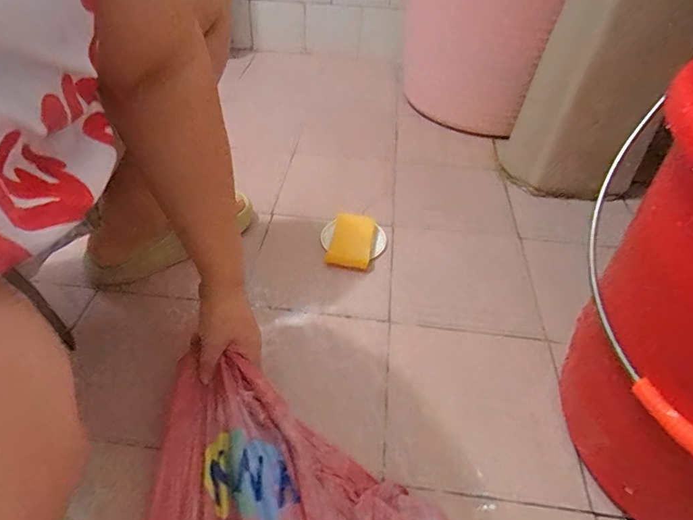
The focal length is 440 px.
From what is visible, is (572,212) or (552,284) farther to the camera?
(572,212)

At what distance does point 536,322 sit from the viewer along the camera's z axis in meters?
0.594

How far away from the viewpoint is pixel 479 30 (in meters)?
0.907

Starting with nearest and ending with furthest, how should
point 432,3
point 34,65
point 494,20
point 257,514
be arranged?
point 34,65 → point 257,514 → point 494,20 → point 432,3

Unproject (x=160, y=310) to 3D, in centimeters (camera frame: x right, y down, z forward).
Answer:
(-24.4, 6.7, 56.8)

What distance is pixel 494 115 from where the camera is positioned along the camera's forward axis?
3.010 ft

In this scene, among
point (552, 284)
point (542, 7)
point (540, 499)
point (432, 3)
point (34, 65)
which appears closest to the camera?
point (34, 65)

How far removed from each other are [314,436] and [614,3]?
755mm

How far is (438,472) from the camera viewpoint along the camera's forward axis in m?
0.449

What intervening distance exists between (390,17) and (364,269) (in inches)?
28.27

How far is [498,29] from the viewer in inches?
33.89

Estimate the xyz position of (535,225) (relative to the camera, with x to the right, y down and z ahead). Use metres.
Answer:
(0.306, -0.055, 0.733)

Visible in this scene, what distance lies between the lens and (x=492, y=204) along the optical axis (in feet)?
2.546

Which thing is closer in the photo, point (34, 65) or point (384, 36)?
point (34, 65)

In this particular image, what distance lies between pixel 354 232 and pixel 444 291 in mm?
159

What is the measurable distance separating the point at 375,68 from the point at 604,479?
92.7cm

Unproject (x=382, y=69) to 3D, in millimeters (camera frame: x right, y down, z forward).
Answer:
(84, -448, 1062)

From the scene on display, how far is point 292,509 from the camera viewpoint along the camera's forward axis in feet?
1.320

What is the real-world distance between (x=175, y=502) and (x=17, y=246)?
310 mm

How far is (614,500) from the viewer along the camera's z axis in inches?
17.04

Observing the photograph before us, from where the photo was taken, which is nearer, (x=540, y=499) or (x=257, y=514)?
(x=257, y=514)

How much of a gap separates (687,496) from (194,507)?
41.3 cm

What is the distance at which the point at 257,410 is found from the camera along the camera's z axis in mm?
442
